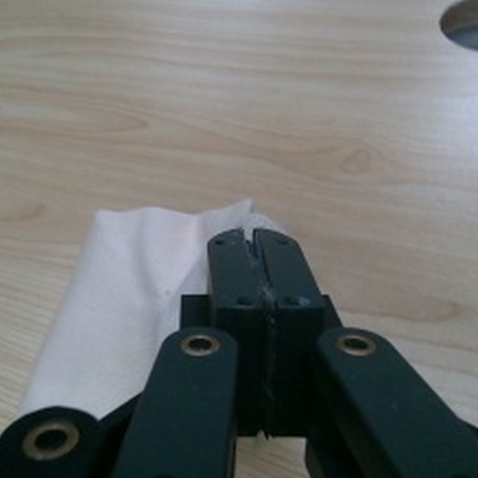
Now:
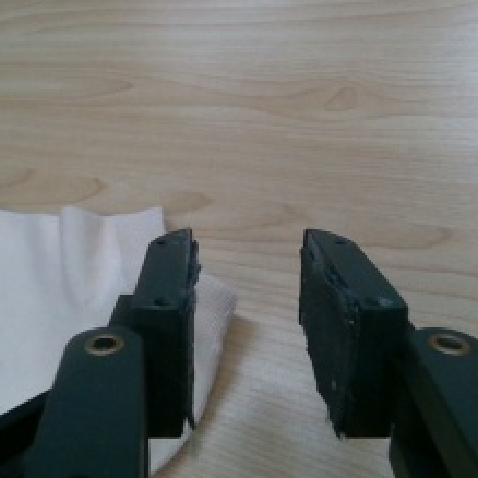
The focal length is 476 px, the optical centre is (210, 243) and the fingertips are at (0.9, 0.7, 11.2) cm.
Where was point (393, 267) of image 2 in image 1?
[406, 338]
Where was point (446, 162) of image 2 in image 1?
[457, 236]
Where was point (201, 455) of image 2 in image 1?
out of view
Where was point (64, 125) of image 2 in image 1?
[76, 159]
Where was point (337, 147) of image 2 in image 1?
[352, 210]
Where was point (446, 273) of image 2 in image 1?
[456, 349]
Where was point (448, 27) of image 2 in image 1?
[457, 97]
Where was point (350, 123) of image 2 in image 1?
[365, 187]
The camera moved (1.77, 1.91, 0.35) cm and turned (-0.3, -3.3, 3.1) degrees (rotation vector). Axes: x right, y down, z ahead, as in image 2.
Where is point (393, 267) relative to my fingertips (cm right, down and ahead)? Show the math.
Same point in image 1: (406, 338)
Lens distortion: small
Corrected for the turn = (406, 338) rotated by (0.3, 3.3, -3.1) degrees = (444, 326)
Disparity in y = 326 - 267 = 59 px
Pixels from centre = 326 - 243 = 83 px
Depth = (focal length × move down - pixels from centre × move ahead) / disparity = (476 × 1.91 - 83 × 0.35) / 59 = (909.16 - 29.05) / 59 = 880.11 / 59 = 14.9 cm
Right of the camera = (x - centre x) × depth / focal length = (393 - 210) × 14.9 / 476 = 5.7 cm
Down from the camera = (y - centre y) × depth / focal length = (267 - 243) × 14.9 / 476 = 0.8 cm
From the fingertips = (right, down, depth) - fingertips = (5.7, 0.8, 14.9) - (0.9, 0.7, 11.2) = (4.8, 0.1, 3.7) cm
Between the fingers? no
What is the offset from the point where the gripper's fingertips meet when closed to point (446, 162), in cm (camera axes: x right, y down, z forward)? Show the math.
Same point in image 1: (457, 236)
Lens distortion: small
Corrected for the turn = (457, 236) rotated by (0.3, 3.3, -3.1) degrees = (492, 219)
Disparity in y = 219 - 162 = 57 px
Pixels from centre = 219 - 243 = -24 px
Depth = (focal length × move down - pixels from centre × move ahead) / disparity = (476 × 1.91 - (-24) × 0.35) / 57 = (909.16 - (-8.4)) / 57 = 917.56 / 57 = 16.1 cm
Right of the camera = (x - centre x) × depth / focal length = (446 - 210) × 16.1 / 476 = 8.0 cm
Down from the camera = (y - centre y) × depth / focal length = (162 - 243) × 16.1 / 476 = -2.7 cm
From the fingertips = (right, down, depth) - fingertips = (8.0, -2.7, 16.1) - (0.9, 0.7, 11.2) = (7.1, -3.4, 4.9) cm
Between the fingers? no
